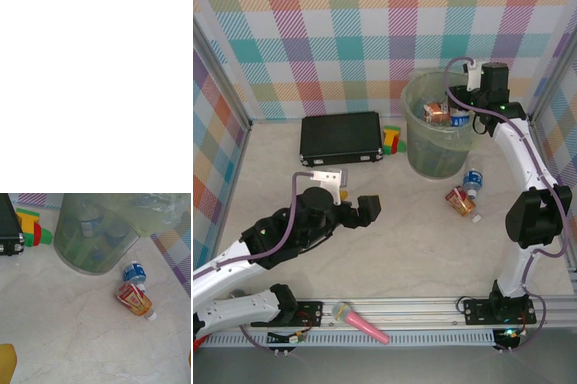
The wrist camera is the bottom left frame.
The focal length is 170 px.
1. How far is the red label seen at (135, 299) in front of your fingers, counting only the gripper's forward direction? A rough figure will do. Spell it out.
thirty-four centimetres
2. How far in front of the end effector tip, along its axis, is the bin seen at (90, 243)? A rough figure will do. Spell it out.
thirty-five centimetres
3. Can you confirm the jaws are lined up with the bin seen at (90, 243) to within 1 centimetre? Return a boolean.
false
